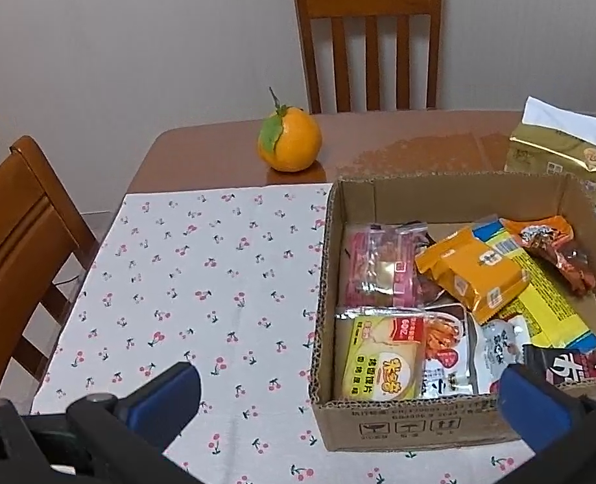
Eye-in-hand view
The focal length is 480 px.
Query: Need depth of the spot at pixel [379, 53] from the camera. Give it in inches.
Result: 47.9
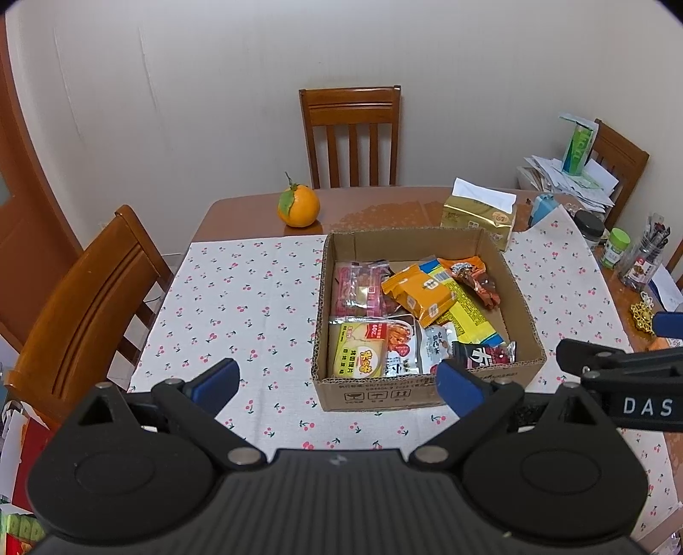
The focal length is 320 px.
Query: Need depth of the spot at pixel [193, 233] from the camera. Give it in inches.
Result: 62.7
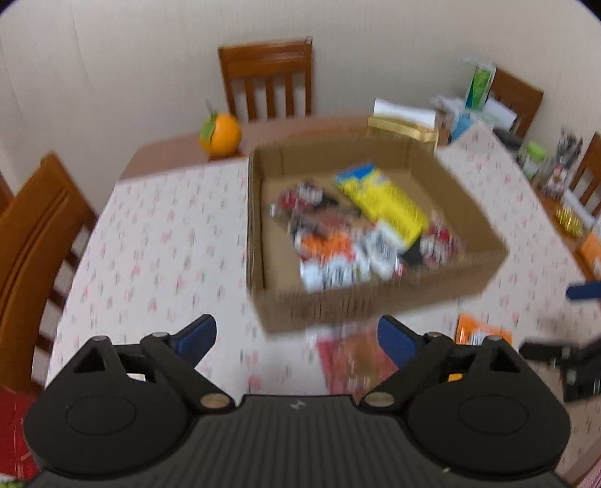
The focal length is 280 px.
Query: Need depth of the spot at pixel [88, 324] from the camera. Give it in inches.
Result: 10.6
